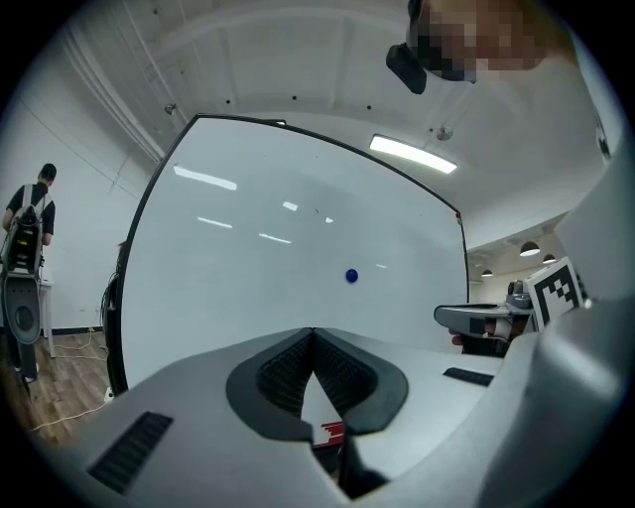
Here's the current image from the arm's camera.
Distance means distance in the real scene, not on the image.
[INFO] spatial distance pixel (189, 269) to pixel (211, 312): 9.1 cm
[INFO] pixel (189, 269) vs pixel (364, 226) closest: pixel (189, 269)
[INFO] range to pixel (277, 253): 28.9 cm
